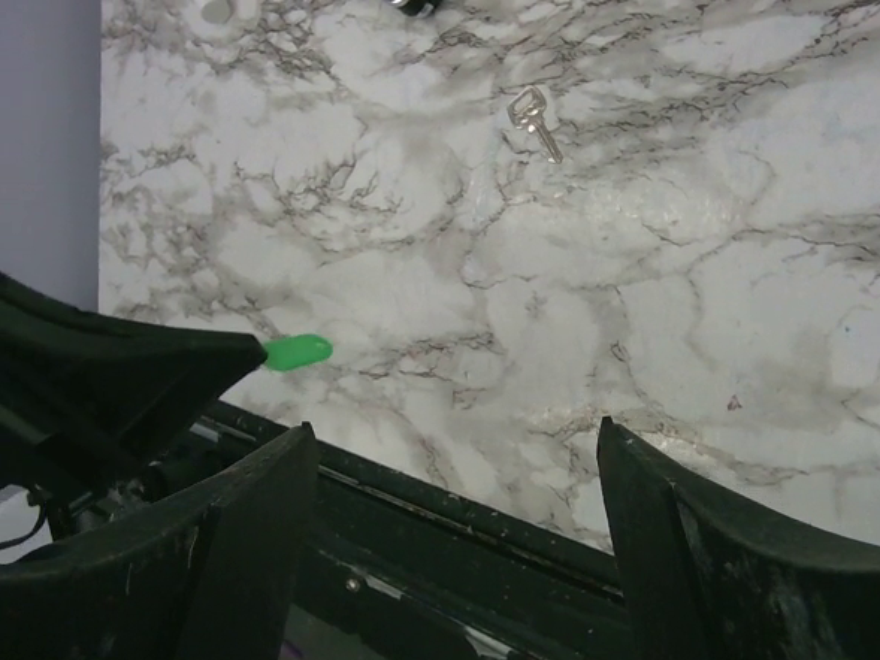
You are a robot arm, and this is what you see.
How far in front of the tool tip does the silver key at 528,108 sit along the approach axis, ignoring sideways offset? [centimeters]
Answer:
about 27.2 cm
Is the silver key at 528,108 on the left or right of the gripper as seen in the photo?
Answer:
right
